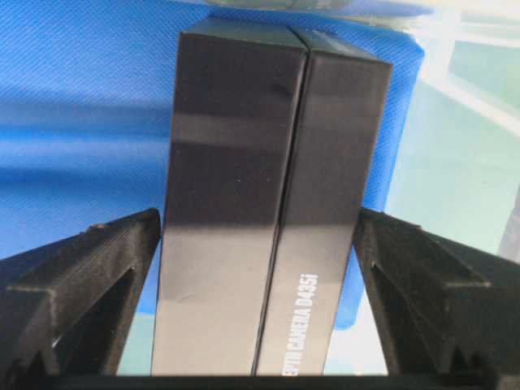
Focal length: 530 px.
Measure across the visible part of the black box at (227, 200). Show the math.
True size: about 2.9 cm
Edge pixels: (168, 195), (278, 206)
Size in pixels = sqrt((278 - 168)^2 + (206 - 195)^2) = 111 px
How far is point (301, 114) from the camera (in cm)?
13.1
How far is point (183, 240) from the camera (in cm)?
14.4
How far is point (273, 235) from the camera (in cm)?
14.5
